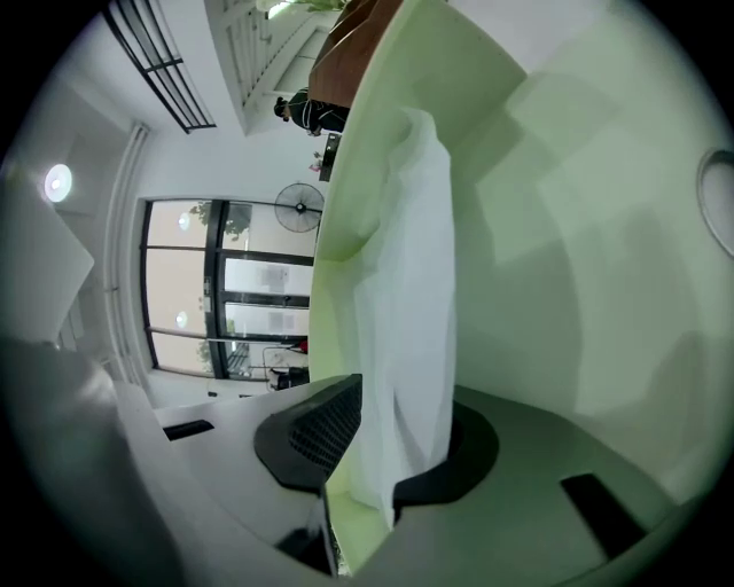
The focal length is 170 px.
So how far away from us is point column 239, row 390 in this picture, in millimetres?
2608 mm
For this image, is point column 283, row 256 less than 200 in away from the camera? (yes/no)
Yes
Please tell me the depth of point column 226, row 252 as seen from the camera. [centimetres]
245.9 cm
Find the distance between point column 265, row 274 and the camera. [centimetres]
280.3 cm
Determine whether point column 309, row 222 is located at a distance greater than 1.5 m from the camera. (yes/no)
Yes
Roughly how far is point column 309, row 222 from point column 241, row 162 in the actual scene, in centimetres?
169.2 cm
